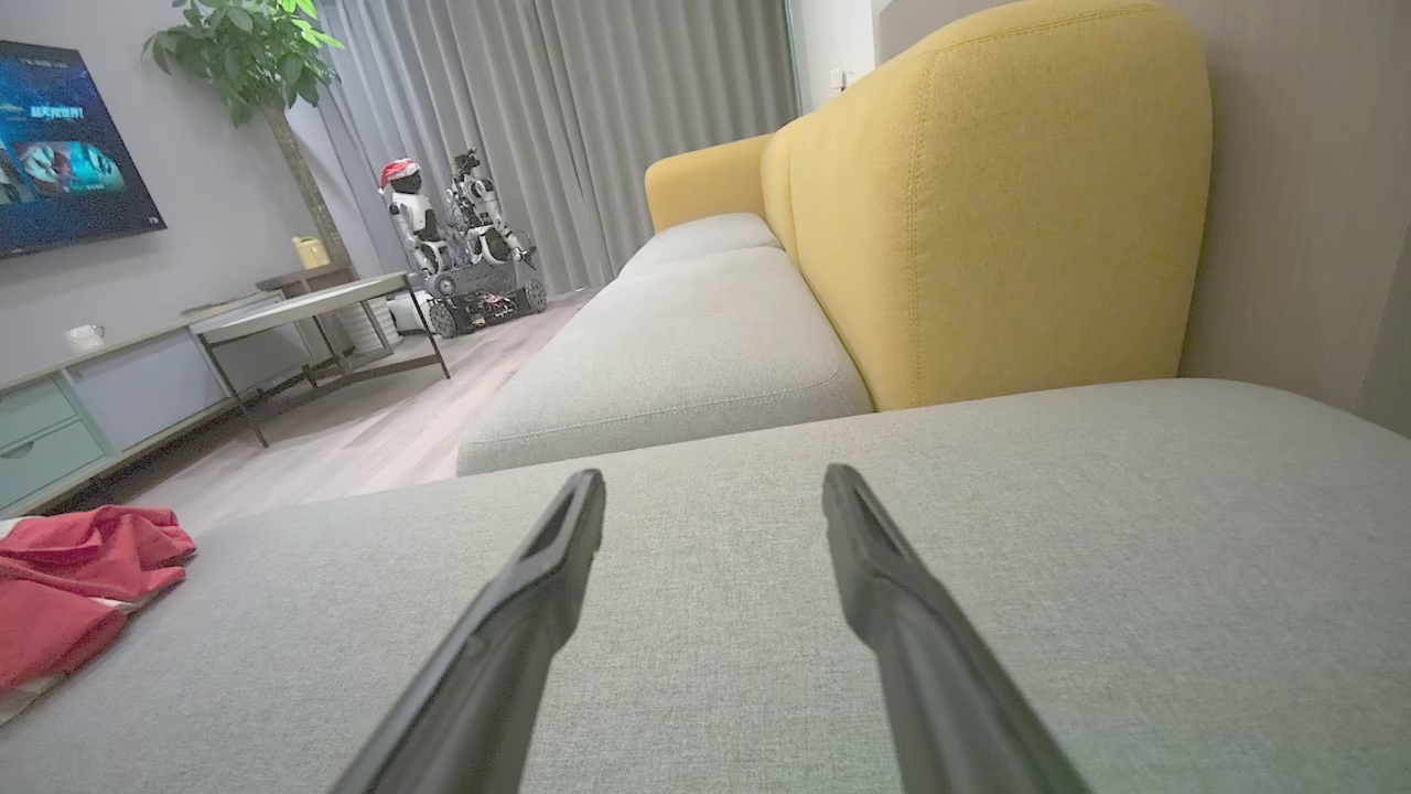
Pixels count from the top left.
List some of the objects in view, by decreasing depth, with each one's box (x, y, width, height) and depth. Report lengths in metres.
grey curtain: [321, 0, 476, 294], 3.432 m
white robot: [380, 159, 71, 122], 3.408 m
black wheeled robot: [380, 148, 167, 189], 3.357 m
yellow container: [292, 237, 39, 32], 2.836 m
potted tree: [143, 0, 208, 266], 2.623 m
yellow and grey sofa: [457, 0, 754, 474], 0.497 m

